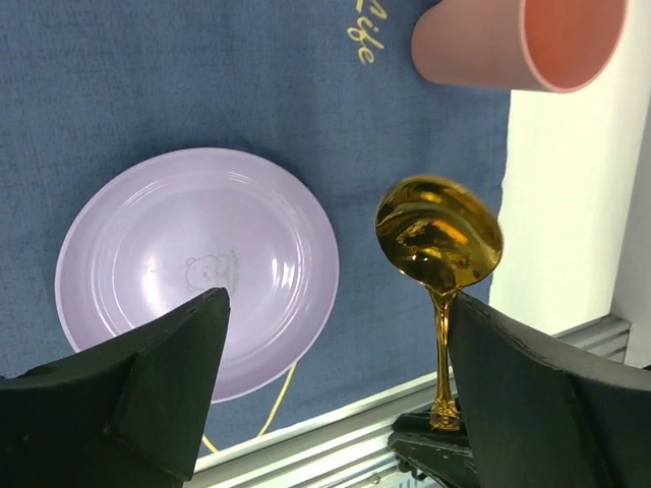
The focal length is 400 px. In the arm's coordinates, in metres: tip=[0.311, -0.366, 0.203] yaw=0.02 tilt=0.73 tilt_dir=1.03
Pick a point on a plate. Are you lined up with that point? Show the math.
Plate: at (193, 221)
Going straight down, the gripper lands at: (236, 215)
Gap right in the picture: about -0.031 m
Gap up in the picture: about -0.001 m
Picture right, in the arm's axes = (cos(yaw), sin(yaw)) = (cos(0.02), sin(0.02)) = (1.000, 0.020)
Picture up, in the arm's axes = (-sin(yaw), cos(yaw)) = (-0.020, 1.000)
Move = gap right * picture right + gap up * picture up = -0.031 * (1.000, 0.020) + (-0.001) * (-0.020, 1.000) = (-0.031, -0.002) m
Goal = tip + move = (0.311, -0.366) + (-0.031, -0.002) = (0.280, -0.368) m
Distance to move = sqrt((-0.031)^2 + (-0.002)^2) = 0.031 m
Lined up (within 0.02 m)? 0.031 >= 0.02, so no
